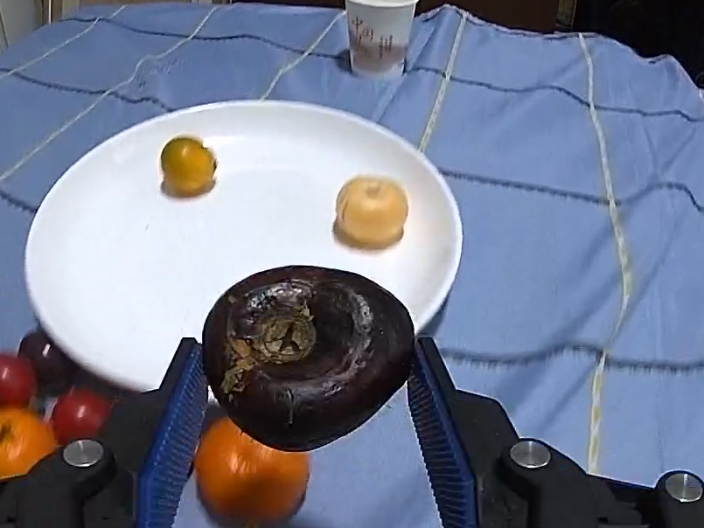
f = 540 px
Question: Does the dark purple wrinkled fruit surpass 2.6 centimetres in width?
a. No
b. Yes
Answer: b. Yes

